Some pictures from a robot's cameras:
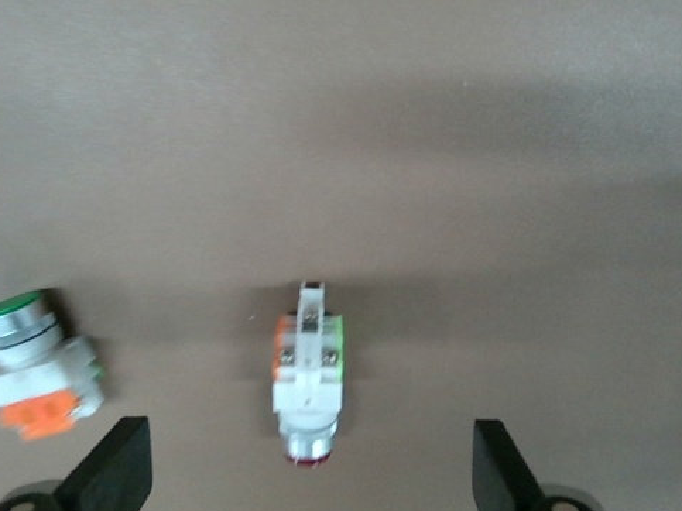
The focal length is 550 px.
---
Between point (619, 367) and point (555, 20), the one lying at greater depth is point (619, 367).
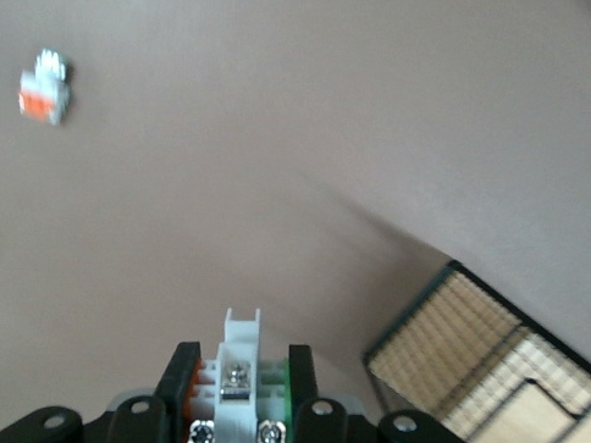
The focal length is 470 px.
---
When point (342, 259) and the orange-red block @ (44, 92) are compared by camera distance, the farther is point (342, 259).
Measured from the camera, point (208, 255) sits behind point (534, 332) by 13.7 cm.
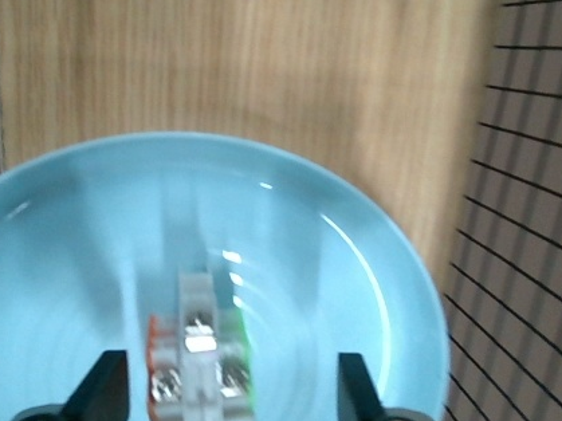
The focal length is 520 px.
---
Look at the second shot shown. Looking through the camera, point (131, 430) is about 10.7 cm away.
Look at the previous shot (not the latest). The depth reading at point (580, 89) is 50.9 cm.
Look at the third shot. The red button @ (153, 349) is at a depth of 15.6 cm.
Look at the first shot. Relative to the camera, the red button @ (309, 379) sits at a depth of 23.9 cm.
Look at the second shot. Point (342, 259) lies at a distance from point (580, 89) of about 31.0 cm.
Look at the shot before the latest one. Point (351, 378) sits 56.8 cm from the camera.
